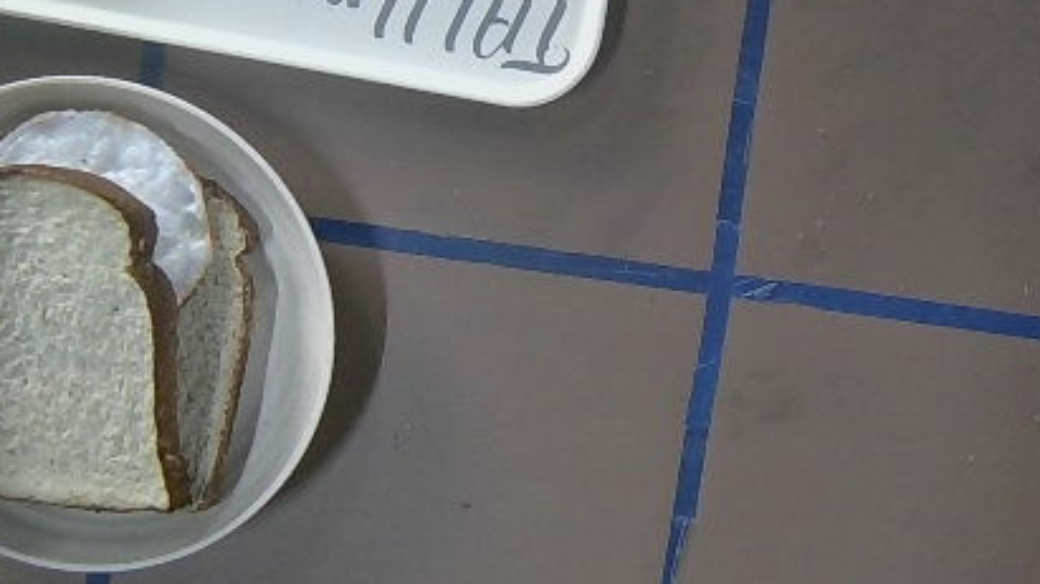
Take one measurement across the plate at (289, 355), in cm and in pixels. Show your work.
Real span ≈ 19.9 cm
Edges: (88, 79), (88, 570)
Span in the image = 570 - 79 = 491 px
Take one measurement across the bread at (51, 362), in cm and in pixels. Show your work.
Real span ≈ 13.3 cm
Edges: (51, 170), (51, 501)
Span in the image = 501 - 170 = 331 px
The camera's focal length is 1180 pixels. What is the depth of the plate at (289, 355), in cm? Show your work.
Depth = focal length · real span / span in the image = 1180 · 19.9 / 491 = 47.8 cm
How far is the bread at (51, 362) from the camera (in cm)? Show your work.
Depth = focal length · real span / span in the image = 1180 · 13.3 / 331 = 47.4 cm
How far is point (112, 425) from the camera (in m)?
0.46
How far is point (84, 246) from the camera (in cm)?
44.6
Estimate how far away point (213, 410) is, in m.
0.48
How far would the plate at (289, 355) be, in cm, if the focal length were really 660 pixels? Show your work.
Depth = focal length · real span / span in the image = 660 · 19.9 / 491 = 26.7 cm
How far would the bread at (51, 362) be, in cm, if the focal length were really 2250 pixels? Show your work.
Depth = focal length · real span / span in the image = 2250 · 13.3 / 331 = 90.4 cm
